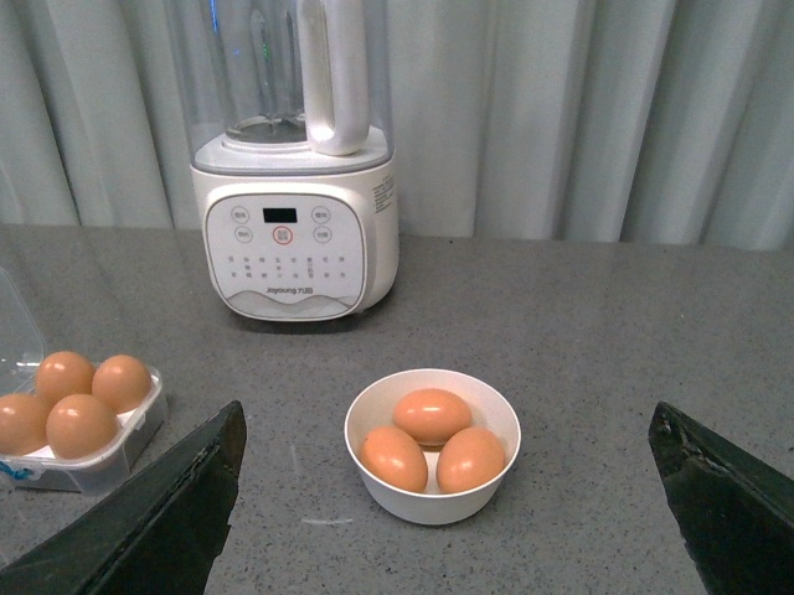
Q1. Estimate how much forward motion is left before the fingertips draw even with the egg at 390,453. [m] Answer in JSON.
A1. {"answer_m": 0.153}

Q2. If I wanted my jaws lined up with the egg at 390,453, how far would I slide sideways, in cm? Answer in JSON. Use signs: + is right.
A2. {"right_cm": -1.4}

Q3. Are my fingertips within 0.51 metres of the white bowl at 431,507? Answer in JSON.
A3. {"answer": true}

